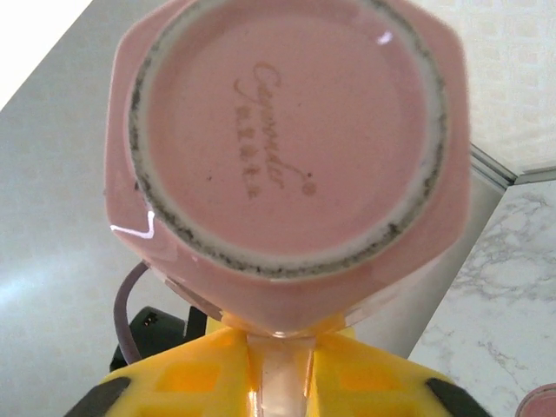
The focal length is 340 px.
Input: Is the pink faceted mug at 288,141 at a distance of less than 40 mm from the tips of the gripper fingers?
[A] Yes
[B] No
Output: [B]
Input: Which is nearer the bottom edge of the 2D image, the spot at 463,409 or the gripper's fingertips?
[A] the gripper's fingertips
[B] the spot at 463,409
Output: [B]
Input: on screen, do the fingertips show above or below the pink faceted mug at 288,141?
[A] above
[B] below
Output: [B]
